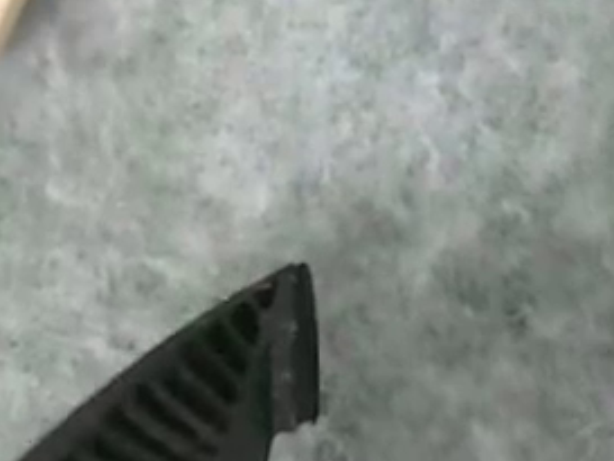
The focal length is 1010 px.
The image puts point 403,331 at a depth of 4.9 inches.
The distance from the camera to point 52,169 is 4.7 inches.
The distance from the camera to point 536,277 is 4.9 inches.
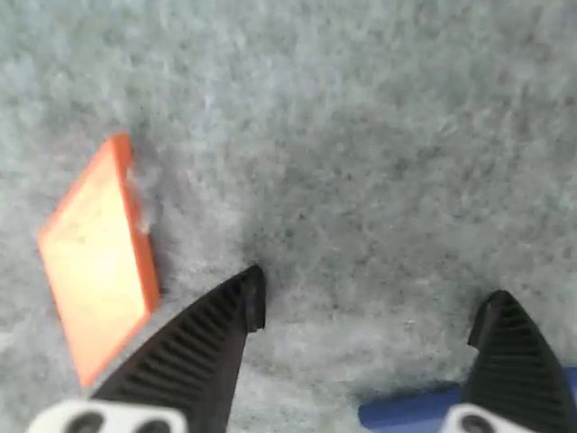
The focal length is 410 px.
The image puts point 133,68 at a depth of 3.8 inches.
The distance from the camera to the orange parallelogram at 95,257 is 4.2 inches.
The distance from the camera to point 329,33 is 3.7 inches.
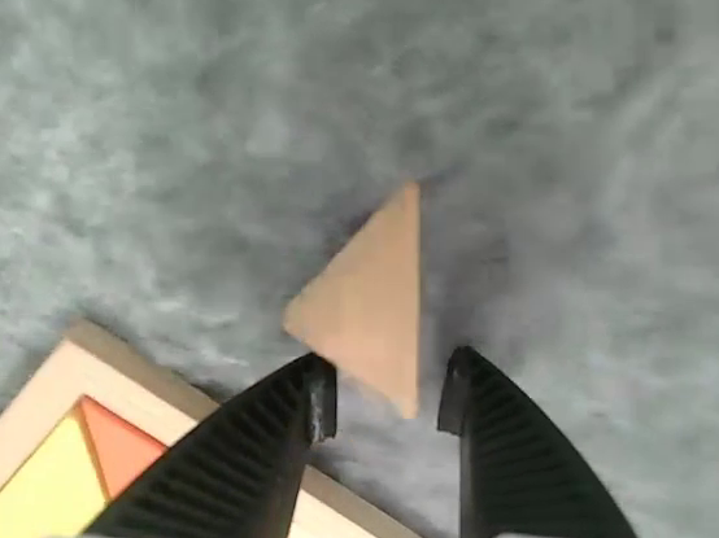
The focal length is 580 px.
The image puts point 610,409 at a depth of 5.1 inches.
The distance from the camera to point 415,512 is 5.8 inches.
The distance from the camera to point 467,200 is 4.3 inches.
